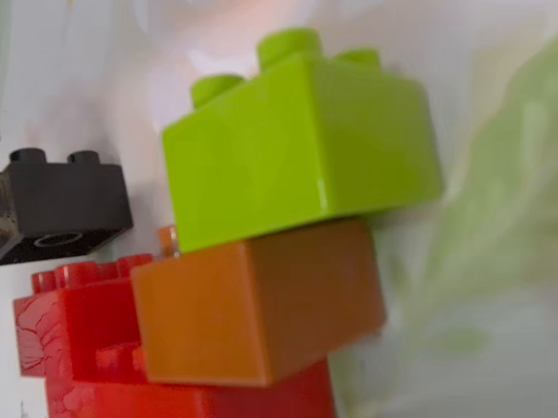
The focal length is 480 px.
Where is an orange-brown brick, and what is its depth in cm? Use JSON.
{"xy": [248, 309], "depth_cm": 7.8}
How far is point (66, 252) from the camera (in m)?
0.157
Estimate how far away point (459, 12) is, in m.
0.079
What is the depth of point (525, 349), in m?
0.075
